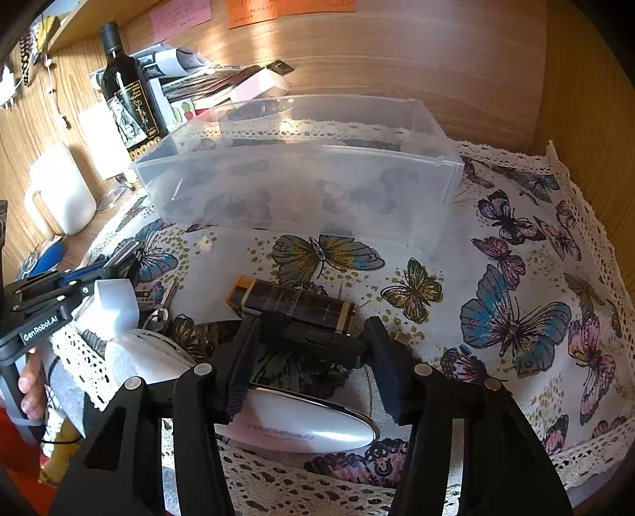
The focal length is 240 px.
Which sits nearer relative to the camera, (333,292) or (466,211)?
(333,292)

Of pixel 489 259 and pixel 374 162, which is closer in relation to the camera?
pixel 374 162

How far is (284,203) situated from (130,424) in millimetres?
154

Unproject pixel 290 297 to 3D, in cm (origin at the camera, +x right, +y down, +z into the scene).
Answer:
(-1.2, 2.0, 14.0)

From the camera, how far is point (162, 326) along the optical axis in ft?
0.47

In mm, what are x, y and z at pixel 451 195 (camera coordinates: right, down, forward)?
(83, -40, 125)

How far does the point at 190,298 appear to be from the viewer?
15.7cm

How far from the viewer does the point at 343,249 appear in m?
0.17

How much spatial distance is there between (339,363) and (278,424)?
4.0cm

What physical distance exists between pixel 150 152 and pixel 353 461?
0.28 metres

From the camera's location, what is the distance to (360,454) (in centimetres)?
8.8

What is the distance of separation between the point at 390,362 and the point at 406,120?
25.7cm

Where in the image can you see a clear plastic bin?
(302, 175)

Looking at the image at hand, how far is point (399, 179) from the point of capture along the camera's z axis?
12.9 centimetres

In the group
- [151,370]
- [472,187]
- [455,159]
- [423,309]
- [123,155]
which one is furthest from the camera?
[123,155]

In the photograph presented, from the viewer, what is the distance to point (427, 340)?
0.12m

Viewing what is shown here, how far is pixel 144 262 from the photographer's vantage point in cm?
18.6

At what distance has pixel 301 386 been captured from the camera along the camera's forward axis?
115 mm
